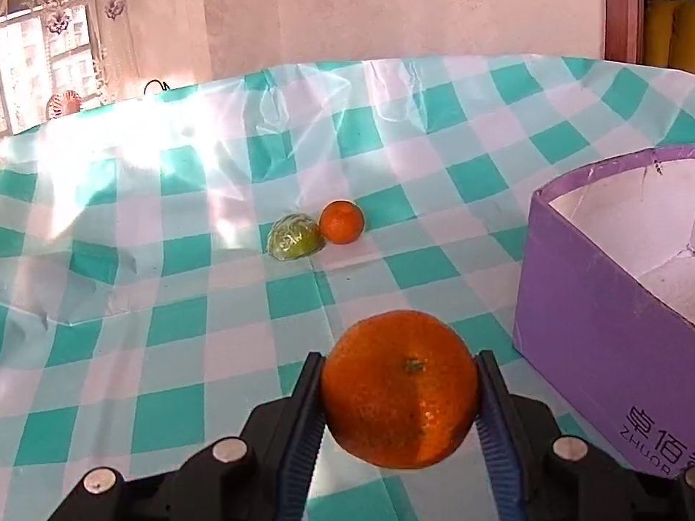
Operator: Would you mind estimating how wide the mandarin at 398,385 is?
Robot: roughly 0.037 metres
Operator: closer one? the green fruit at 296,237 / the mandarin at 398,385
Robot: the mandarin
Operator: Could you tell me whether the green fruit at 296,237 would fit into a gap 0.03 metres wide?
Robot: nope
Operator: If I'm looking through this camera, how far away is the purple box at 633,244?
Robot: roughly 0.356 metres
